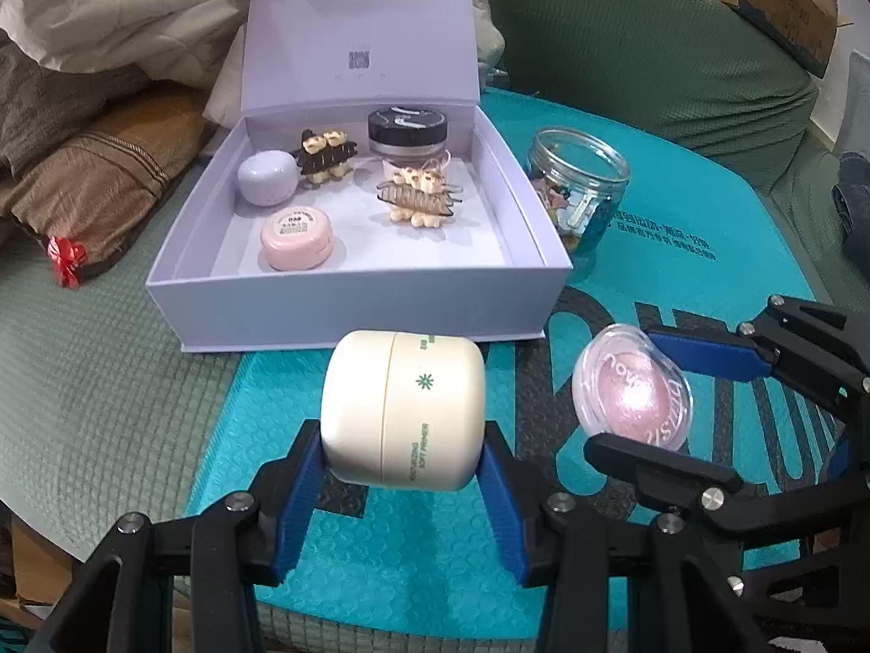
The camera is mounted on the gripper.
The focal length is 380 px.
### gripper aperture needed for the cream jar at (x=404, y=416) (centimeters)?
Close to 5.0 cm.

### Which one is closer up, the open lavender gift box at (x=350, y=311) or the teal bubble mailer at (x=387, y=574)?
I'd say the teal bubble mailer.

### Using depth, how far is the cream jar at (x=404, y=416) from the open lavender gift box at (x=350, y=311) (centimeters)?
Estimated: 9.9 cm.

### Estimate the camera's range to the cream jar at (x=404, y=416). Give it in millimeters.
The camera is 109 mm from the cream jar at (x=404, y=416).

